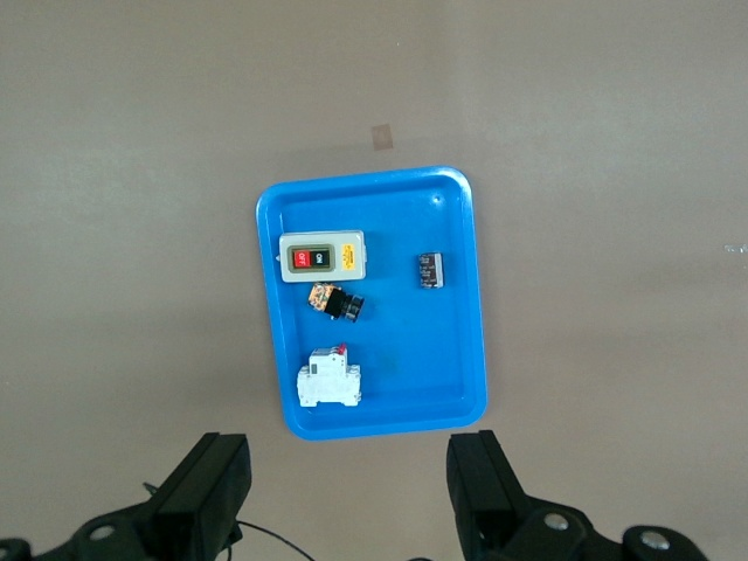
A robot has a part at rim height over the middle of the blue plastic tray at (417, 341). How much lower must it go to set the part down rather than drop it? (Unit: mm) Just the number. 30
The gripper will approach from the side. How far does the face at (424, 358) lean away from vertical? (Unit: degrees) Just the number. 89
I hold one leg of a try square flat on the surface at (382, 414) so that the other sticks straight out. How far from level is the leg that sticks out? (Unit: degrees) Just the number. 37
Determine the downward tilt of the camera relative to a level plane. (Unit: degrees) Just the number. 83
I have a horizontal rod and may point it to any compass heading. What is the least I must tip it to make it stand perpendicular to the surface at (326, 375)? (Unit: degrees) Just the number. 89
